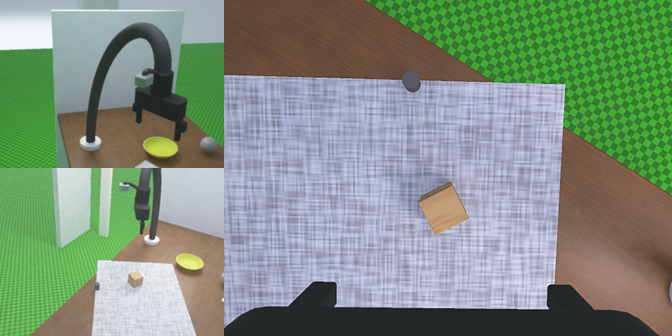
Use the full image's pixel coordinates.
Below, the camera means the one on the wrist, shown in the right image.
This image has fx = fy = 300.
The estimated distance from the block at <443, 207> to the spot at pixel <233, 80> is 357 millimetres.
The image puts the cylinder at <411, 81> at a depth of 411 millimetres.
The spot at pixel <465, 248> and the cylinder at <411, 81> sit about 261 millimetres from each other.
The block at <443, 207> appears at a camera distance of 406 millimetres.
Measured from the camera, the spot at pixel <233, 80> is 437 millimetres away.
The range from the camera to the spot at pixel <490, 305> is 472 millimetres.
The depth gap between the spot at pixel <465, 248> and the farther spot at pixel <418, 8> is 549 millimetres.
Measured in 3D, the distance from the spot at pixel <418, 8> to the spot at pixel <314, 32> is 679 millimetres.
